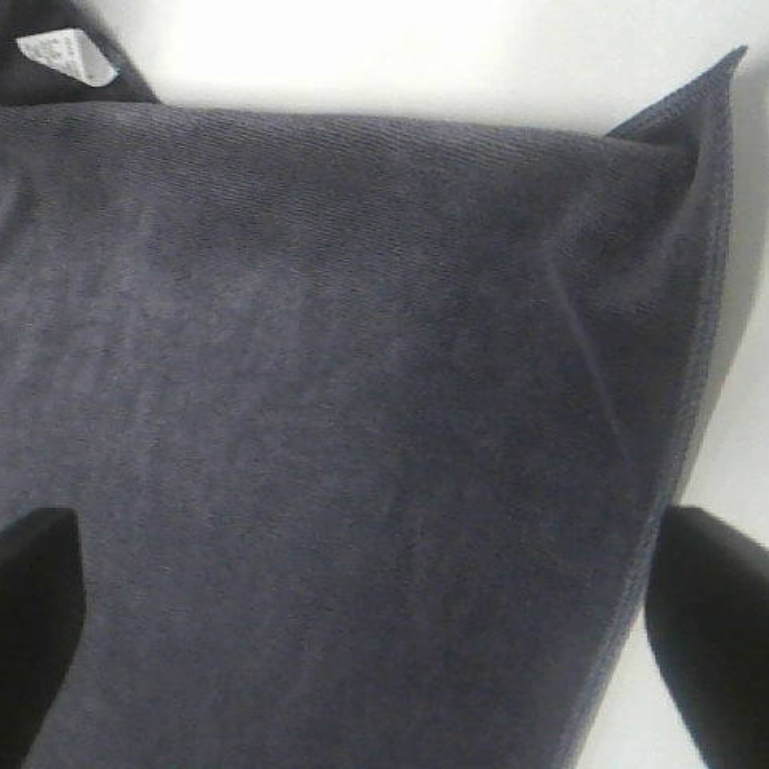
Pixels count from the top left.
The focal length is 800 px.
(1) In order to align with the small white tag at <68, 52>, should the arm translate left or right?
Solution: left
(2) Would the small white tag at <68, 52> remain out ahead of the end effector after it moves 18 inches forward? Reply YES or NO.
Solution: NO.
